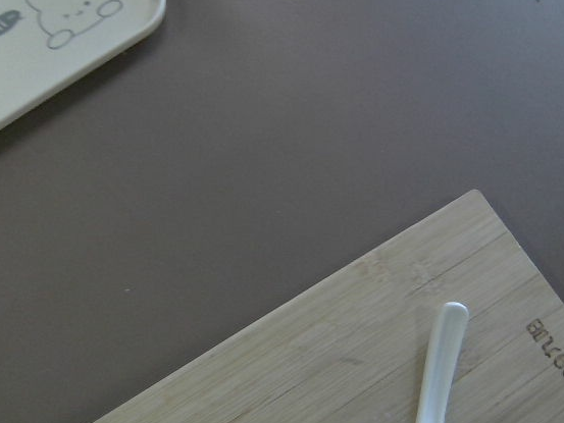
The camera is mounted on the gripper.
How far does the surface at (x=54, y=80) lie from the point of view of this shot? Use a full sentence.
The surface at (x=54, y=80) has a depth from the camera of 32.8 cm.
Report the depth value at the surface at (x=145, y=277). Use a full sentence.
The depth of the surface at (x=145, y=277) is 29.1 cm.
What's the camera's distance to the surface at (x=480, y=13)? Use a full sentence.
The surface at (x=480, y=13) appears at a camera distance of 35.6 cm.
